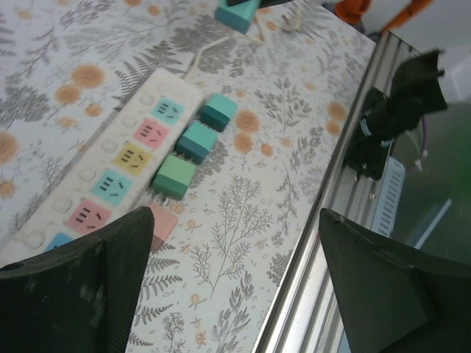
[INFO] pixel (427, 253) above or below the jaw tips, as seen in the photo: Below.
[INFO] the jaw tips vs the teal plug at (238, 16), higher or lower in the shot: Lower.
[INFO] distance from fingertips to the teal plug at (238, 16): 27.6 centimetres.
